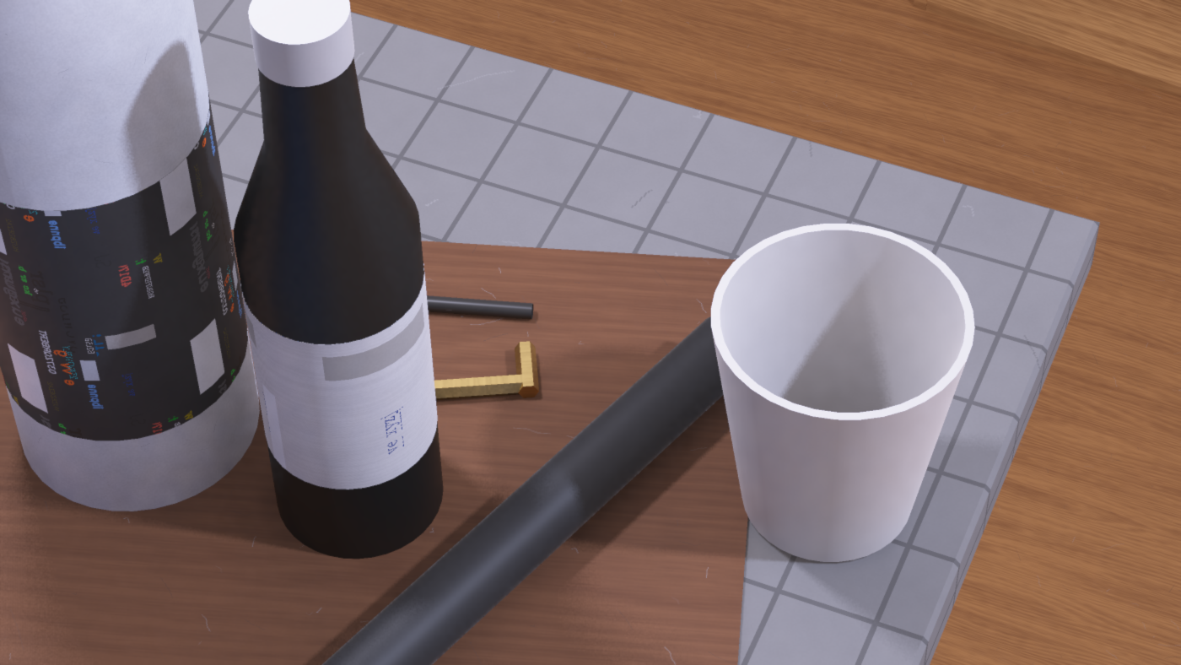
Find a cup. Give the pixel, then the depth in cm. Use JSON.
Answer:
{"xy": [837, 355], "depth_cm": 95.2}

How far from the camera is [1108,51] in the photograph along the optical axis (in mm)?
2351

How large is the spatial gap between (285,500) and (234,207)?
16.8 cm

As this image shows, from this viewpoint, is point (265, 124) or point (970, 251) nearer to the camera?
point (265, 124)

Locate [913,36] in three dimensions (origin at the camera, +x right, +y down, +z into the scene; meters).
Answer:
(0.288, -0.264, 2.385)

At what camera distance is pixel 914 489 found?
3.024 ft

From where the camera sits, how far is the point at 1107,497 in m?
2.039

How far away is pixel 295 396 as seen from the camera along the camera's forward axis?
880 mm

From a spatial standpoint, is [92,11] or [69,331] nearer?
[92,11]

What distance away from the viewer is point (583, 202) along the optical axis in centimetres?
105.9

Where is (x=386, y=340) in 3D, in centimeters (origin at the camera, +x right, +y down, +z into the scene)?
(-6.6, 0.3, 86.4)

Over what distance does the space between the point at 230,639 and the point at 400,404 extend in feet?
0.347

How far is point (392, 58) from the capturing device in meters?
1.115

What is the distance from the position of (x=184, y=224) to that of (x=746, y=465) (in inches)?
8.19

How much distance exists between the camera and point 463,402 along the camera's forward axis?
0.989m

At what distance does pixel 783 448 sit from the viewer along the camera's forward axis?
2.902 ft

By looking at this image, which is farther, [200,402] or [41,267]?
[200,402]

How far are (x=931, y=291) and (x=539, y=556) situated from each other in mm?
163
